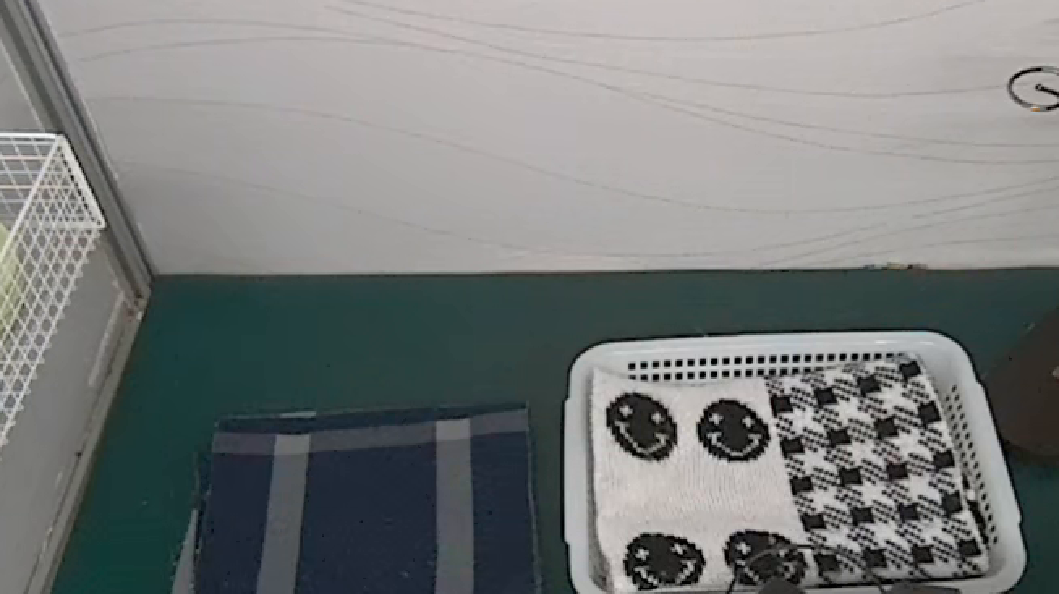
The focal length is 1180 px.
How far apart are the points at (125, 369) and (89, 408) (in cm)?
5.4
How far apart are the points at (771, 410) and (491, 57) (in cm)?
40.5
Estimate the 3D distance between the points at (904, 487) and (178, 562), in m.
0.610
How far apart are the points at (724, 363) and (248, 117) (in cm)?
49.4
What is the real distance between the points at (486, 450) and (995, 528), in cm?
44.2
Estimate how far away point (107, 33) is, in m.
1.035
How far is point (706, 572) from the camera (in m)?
0.881
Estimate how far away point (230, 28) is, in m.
1.028
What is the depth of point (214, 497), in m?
1.031
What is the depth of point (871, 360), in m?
1.046
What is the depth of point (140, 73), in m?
1.072
